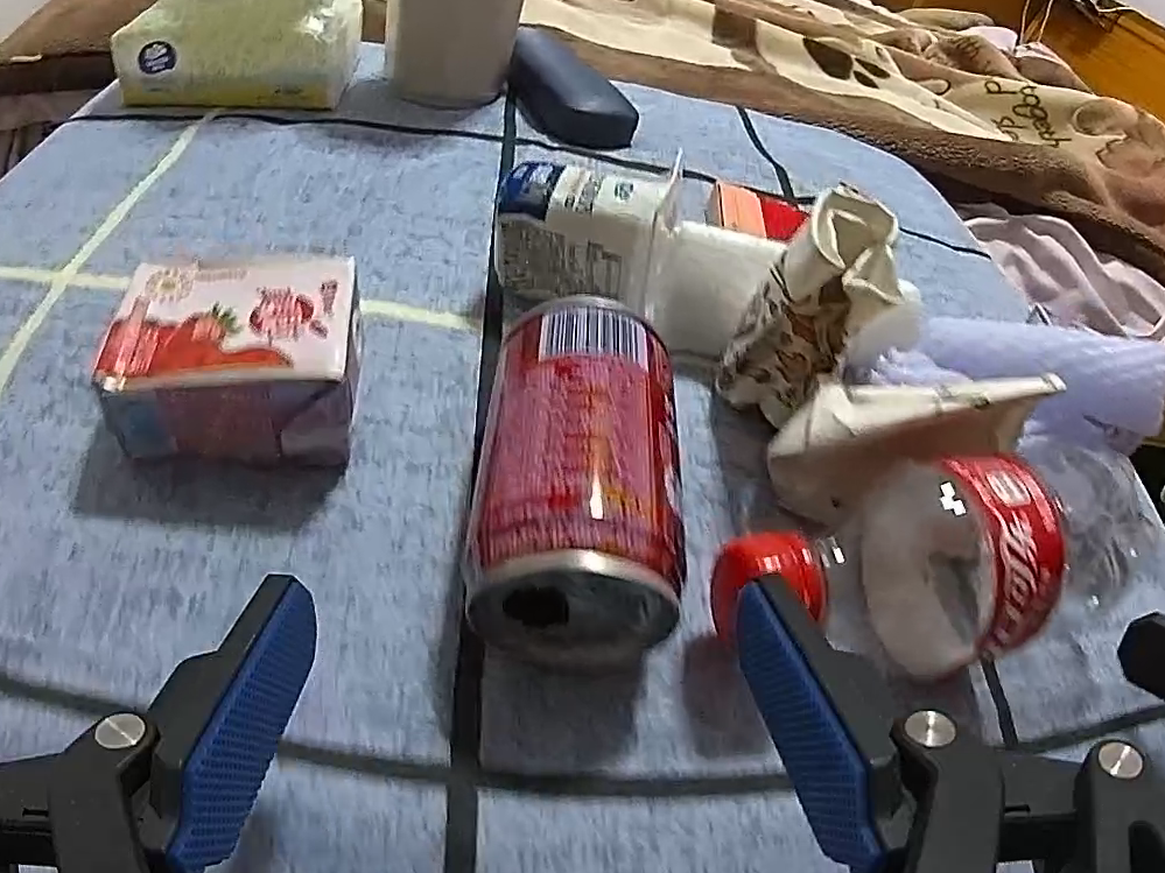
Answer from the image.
[INFO] dark case (x, y): (575,104)
[INFO] the red can span across (cm): 4.7
[INFO] strawberry carton (x, y): (237,354)
